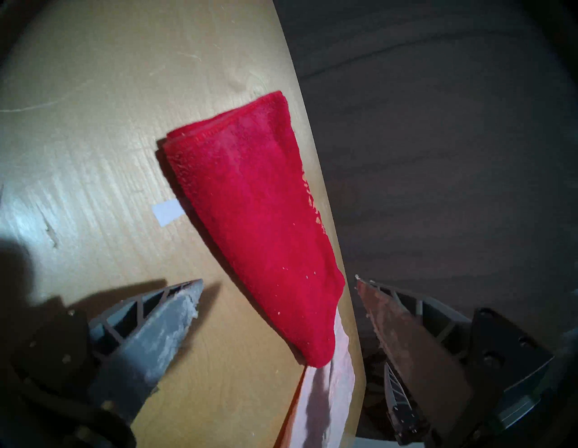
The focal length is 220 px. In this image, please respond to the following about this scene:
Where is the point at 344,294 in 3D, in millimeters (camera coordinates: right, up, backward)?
(145, -175, -525)

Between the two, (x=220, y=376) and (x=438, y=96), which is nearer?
(x=220, y=376)

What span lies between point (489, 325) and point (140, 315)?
4.41 inches

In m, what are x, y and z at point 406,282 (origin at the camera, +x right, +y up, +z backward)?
(0.613, -0.300, -1.060)

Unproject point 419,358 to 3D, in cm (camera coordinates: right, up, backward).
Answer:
(4.4, -4.5, -6.4)

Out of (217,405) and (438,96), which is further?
(438,96)

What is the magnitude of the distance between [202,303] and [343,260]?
1073 millimetres

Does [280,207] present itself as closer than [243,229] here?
No

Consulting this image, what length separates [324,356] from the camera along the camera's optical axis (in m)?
0.295

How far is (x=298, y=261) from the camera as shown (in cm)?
27.0

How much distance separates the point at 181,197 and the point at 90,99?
86 millimetres

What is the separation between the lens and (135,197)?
5.08 inches

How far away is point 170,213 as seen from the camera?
0.150 metres

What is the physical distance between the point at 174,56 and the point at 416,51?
924 mm

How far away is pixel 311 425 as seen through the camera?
0.292 metres

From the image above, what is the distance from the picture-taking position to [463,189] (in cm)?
81.2

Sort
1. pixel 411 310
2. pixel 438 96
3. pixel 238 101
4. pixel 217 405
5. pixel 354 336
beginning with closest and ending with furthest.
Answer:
1. pixel 411 310
2. pixel 217 405
3. pixel 238 101
4. pixel 354 336
5. pixel 438 96

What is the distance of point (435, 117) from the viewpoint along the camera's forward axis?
76.3cm

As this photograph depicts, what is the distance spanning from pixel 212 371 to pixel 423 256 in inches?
42.51

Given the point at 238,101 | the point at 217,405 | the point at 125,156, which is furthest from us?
the point at 238,101

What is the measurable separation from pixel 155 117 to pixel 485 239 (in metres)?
1.201

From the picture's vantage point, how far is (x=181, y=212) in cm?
15.9

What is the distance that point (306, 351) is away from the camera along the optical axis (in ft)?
0.887
